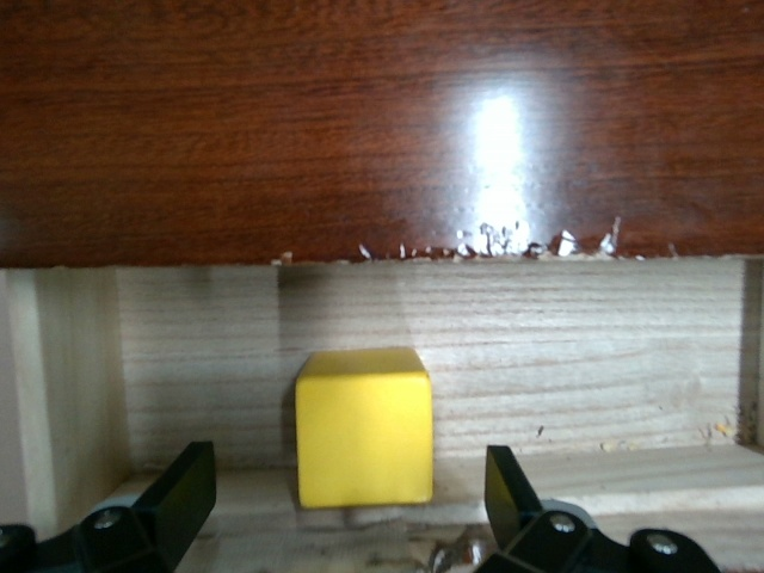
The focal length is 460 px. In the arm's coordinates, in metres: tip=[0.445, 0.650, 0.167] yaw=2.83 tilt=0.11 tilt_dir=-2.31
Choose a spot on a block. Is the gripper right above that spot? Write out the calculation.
Block: pixel (363, 426)
Spot straight below the gripper: (354, 452)
Gap right in the image ≈ 0.004 m
Gap up in the image ≈ 0.009 m
Image right, in the arm's axes = (cos(yaw), sin(yaw)) = (cos(2.83), sin(2.83)) = (-0.952, 0.307)
Image up, in the arm's axes = (-sin(yaw), cos(yaw)) = (-0.307, -0.952)
Move = gap right · image right + gap up · image up = 0.004 · (-0.952, 0.307) + 0.009 · (-0.307, -0.952) = (-0.007, -0.007) m
New position = tip + move = (0.445, 0.650) + (-0.007, -0.007) = (0.438, 0.643) m
Distance to move = √((-0.007)² + (-0.007)²) = 0.010 m
Lined up (within 0.02 m)? 0.010 < 0.02, so yes
